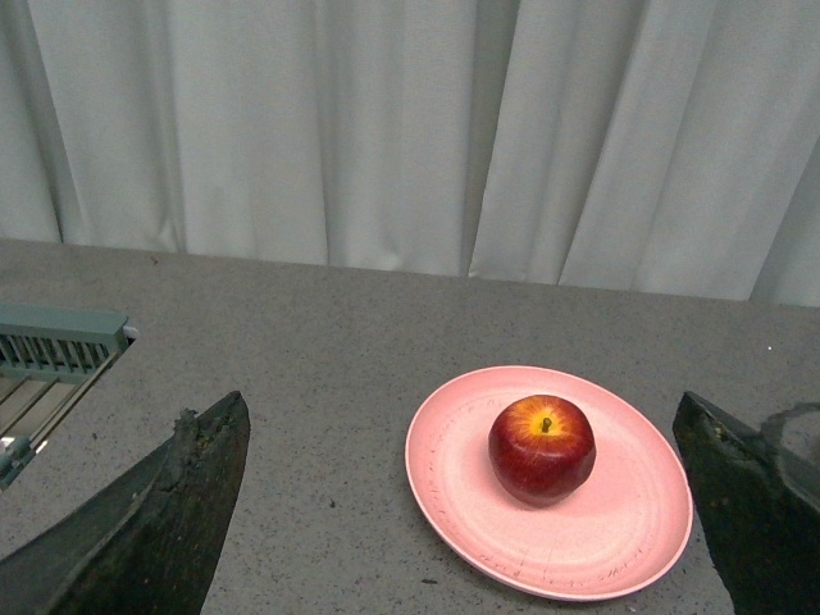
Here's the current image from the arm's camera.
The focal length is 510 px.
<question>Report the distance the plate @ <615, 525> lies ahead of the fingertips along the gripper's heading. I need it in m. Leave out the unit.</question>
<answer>0.179</answer>
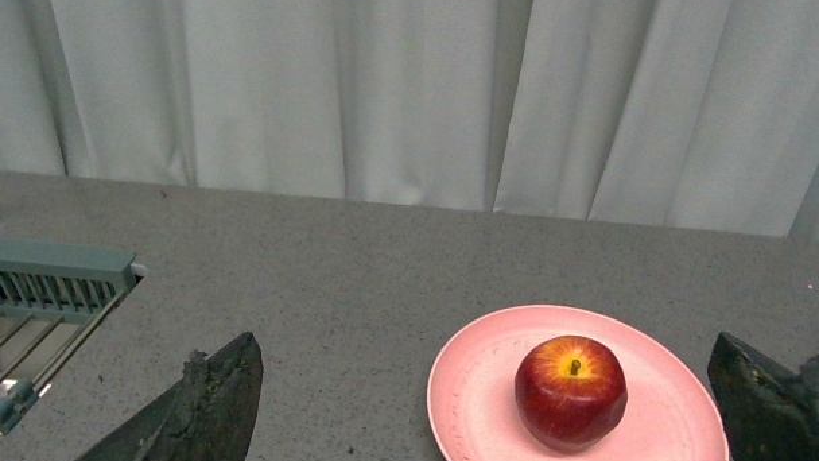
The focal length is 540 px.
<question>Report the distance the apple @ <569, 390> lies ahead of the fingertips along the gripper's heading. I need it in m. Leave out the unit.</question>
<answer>0.194</answer>
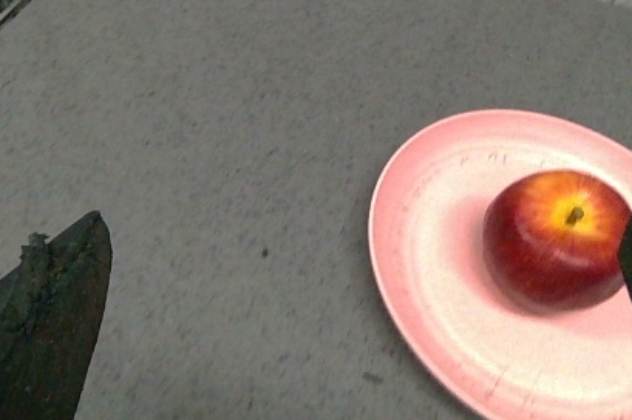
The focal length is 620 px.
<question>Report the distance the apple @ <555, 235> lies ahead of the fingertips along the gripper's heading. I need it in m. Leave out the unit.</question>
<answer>0.169</answer>
